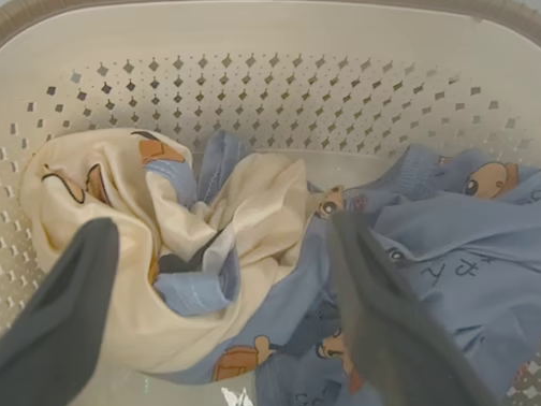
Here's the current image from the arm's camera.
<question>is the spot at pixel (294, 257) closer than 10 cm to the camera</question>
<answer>no</answer>
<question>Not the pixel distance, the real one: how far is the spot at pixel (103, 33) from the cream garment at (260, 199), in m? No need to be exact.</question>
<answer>around 0.10 m</answer>
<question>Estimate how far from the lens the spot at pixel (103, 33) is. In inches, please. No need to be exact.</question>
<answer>around 9 in</answer>
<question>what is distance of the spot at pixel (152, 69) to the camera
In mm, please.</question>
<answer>around 253 mm</answer>
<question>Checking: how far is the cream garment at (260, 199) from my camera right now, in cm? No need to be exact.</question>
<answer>around 24 cm</answer>
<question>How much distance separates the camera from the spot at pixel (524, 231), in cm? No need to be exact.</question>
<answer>around 23 cm</answer>
